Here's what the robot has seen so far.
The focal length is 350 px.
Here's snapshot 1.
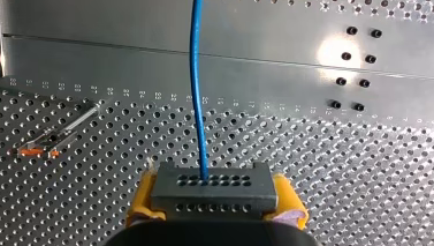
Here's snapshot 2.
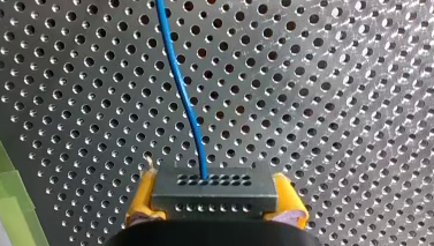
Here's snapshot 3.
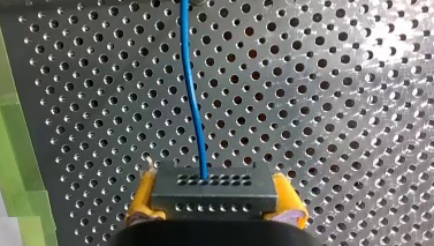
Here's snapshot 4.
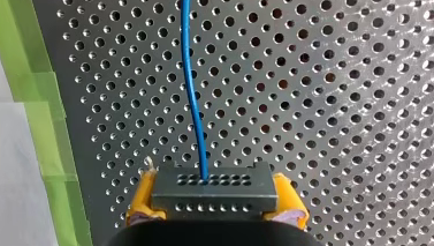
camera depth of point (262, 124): 0.326 meters
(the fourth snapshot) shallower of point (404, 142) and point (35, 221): point (404, 142)
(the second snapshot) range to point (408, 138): 0.336 meters
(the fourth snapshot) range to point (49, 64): 0.330 meters
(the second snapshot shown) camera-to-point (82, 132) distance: 0.333 meters
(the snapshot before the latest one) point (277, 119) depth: 0.330 meters
